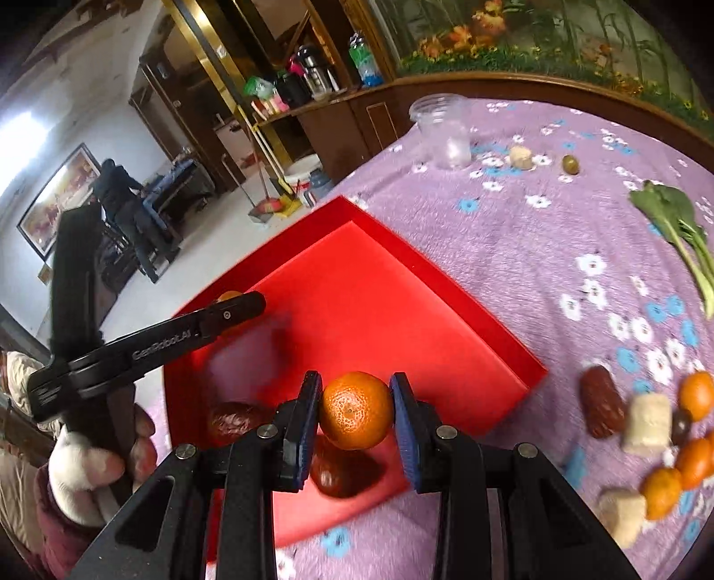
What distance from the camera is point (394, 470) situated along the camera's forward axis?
5.35 inches

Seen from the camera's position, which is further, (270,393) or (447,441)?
(270,393)

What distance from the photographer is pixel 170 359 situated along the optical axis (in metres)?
0.108

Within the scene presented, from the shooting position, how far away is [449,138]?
262 mm

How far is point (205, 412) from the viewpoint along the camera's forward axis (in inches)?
7.93

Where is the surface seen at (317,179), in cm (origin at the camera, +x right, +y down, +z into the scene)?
(-20.9, -75.1, 146.6)

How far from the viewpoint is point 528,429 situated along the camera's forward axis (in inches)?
4.72

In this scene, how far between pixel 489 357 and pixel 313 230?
0.654ft

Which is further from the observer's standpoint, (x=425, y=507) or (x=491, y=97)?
(x=491, y=97)

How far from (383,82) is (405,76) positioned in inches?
4.61

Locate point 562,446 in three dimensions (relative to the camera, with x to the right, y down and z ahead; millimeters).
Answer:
(117, 77, 105)

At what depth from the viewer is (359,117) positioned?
1.147 m

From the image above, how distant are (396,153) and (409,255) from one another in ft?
0.806

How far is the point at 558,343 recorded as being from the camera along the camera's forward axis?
14.1cm

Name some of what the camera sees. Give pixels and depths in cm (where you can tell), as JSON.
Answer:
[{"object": "purple flowered cloth", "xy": [513, 232], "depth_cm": 20.3}, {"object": "clear plastic cup", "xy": [442, 130]}, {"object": "red box", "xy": [504, 339], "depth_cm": 13.4}, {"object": "olive", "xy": [570, 164]}, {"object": "date", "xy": [603, 406]}, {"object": "green leaf", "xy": [674, 229]}]

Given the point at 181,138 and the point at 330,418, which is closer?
the point at 330,418

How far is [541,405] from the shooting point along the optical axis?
124 millimetres

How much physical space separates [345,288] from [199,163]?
12.438 ft
